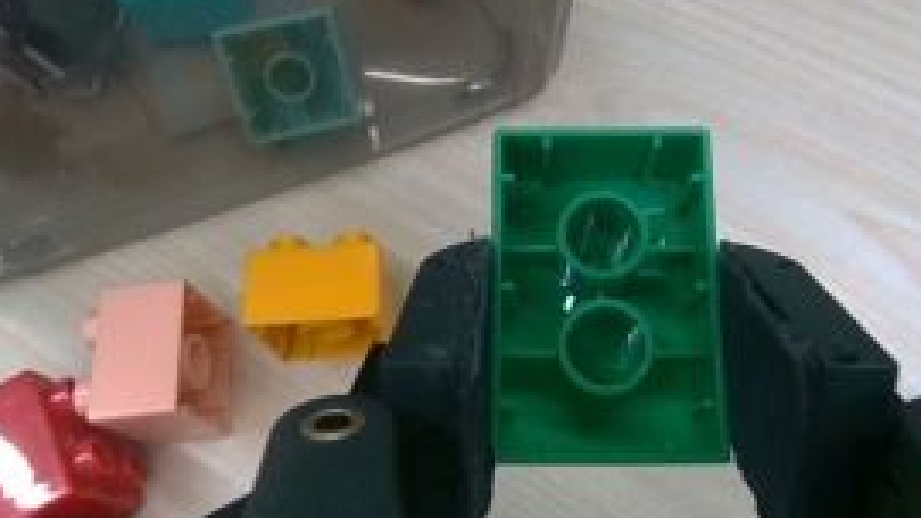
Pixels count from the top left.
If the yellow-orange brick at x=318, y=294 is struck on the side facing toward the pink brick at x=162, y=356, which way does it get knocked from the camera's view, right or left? Right.
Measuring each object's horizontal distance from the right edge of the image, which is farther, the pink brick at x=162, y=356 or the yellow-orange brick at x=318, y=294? The pink brick.
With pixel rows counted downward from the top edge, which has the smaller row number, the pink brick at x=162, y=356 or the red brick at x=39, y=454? The pink brick.
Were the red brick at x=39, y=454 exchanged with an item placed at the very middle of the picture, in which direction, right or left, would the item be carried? Left.
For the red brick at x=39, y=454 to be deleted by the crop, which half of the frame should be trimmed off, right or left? Left.
